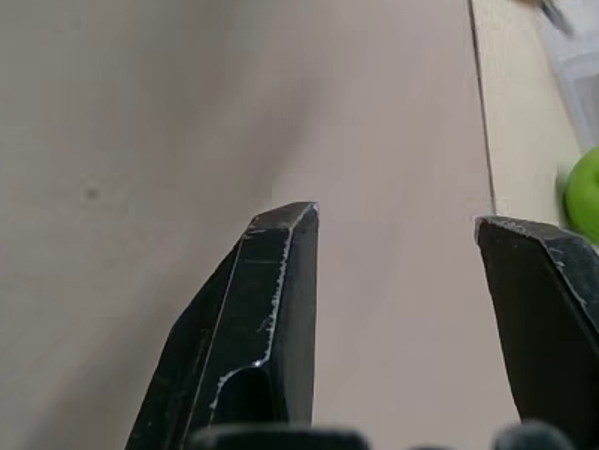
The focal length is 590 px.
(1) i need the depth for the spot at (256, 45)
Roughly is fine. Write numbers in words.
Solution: one hundred eighty-six millimetres
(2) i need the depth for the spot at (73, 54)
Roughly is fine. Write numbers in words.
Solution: one hundred thirty-eight millimetres
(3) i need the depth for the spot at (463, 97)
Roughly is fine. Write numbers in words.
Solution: three hundred twelve millimetres
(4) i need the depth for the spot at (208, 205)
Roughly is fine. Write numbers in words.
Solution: one hundred fifty-seven millimetres
